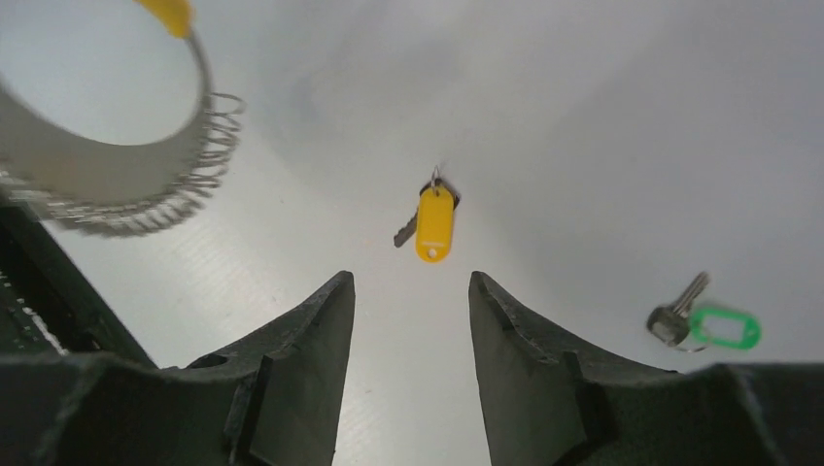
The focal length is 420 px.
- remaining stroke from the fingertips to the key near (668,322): 0.041 m.
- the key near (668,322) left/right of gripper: Right.
